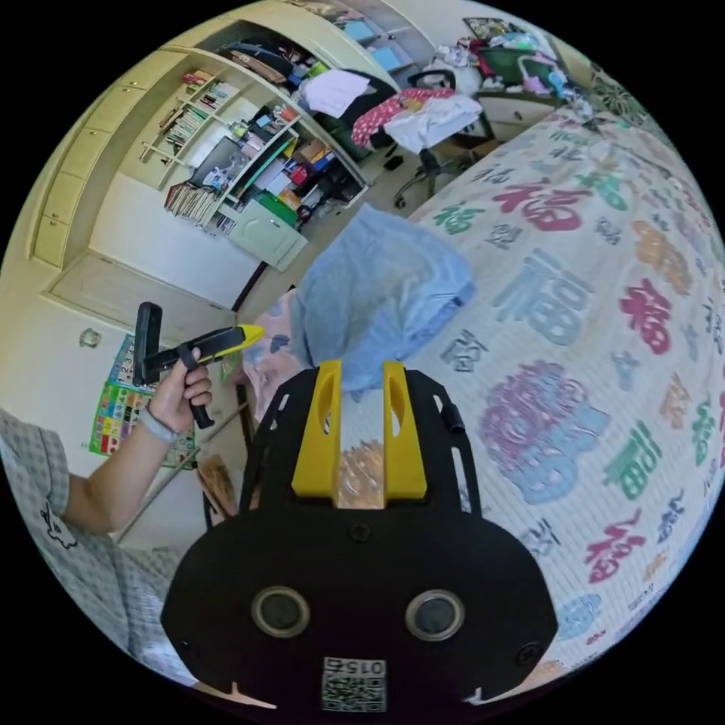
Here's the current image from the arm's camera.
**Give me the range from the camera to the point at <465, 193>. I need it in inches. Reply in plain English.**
Close to 14.0 inches.

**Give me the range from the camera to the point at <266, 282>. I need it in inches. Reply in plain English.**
Close to 73.8 inches.

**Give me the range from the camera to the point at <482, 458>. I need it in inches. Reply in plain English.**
Close to 9.6 inches.

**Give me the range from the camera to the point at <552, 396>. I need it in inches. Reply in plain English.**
Close to 8.2 inches.

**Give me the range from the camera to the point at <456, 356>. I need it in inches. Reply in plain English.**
Close to 11.8 inches.

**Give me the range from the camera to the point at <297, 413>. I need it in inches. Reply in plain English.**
Close to 3.3 inches.

